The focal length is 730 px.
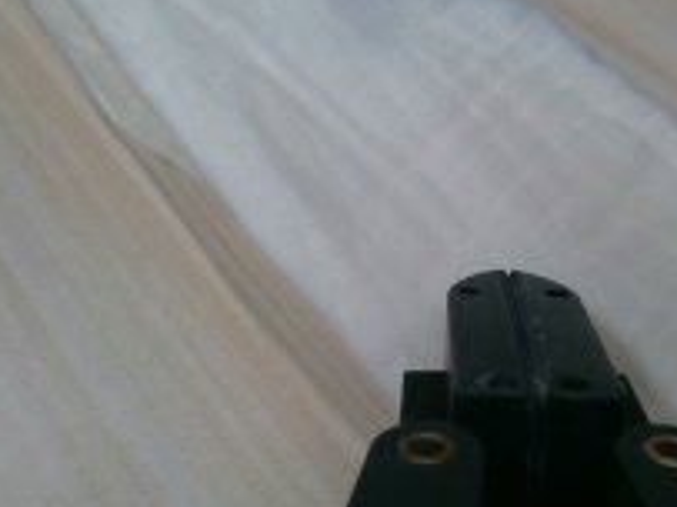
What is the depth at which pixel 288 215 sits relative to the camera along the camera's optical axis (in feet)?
0.456

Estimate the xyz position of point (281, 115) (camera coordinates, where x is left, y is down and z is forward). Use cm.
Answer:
(1.1, -2.8, 15.0)

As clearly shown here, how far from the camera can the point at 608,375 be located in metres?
0.074

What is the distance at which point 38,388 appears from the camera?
0.131m

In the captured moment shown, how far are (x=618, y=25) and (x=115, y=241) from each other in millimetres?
110

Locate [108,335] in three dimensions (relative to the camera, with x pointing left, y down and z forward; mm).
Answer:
(40, 15, 134)

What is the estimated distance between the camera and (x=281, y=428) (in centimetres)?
12.0

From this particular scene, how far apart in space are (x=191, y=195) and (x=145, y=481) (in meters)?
0.054

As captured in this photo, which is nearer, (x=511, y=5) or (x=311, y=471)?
(x=311, y=471)

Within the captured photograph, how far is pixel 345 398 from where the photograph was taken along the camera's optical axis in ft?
0.395

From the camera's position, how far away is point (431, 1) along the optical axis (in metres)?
0.157

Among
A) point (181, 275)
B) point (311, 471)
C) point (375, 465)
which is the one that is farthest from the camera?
point (181, 275)

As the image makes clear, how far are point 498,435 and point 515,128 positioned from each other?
0.081m

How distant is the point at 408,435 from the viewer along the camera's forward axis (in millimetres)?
71

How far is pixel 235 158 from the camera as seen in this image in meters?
0.147

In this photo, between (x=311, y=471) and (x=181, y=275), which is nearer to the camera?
(x=311, y=471)

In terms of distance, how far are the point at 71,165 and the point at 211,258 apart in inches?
1.50
